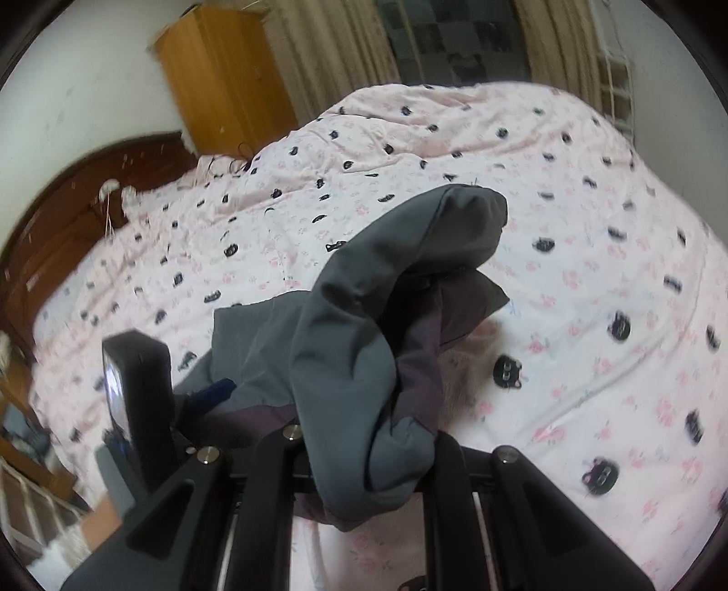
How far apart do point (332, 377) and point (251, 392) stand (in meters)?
0.168

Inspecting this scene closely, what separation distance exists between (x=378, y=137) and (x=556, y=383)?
0.691 metres

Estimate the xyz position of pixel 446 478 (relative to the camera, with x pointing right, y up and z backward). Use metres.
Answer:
(0.024, -0.045, -0.061)

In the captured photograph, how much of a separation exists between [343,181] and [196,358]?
51.0 centimetres

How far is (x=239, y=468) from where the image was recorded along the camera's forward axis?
0.232 ft

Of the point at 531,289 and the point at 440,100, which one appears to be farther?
the point at 440,100

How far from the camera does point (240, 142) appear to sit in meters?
1.331

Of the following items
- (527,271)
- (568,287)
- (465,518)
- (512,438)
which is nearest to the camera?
(465,518)

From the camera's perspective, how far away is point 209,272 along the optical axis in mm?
481

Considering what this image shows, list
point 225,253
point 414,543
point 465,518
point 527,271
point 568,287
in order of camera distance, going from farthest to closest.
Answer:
point 225,253 → point 527,271 → point 568,287 → point 414,543 → point 465,518

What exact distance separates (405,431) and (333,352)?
0.107 ft

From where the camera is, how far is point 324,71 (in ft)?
4.611

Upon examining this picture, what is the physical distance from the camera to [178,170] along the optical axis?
49.38 inches

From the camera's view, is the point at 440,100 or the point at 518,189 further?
the point at 440,100

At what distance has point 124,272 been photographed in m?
0.658

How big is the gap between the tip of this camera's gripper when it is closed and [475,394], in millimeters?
114

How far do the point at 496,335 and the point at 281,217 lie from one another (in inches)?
19.76

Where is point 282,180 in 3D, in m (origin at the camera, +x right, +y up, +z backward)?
(-0.201, 0.345, -0.690)

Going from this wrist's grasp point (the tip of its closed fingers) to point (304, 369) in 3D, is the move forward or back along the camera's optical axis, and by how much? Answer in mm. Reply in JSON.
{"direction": "back", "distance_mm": 46}

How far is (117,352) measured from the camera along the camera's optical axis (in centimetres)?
9.9

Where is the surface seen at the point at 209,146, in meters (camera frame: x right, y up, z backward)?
(-0.912, 1.006, -1.368)

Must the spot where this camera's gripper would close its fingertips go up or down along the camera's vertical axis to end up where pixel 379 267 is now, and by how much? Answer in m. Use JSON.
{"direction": "up", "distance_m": 0.049}

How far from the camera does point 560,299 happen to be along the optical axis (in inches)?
8.93

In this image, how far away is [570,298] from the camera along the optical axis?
0.733 feet

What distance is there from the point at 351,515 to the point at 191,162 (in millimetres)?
1868

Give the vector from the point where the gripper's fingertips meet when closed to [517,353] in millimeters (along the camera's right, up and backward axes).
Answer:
(134, -2, -78)

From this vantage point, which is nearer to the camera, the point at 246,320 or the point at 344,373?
the point at 344,373
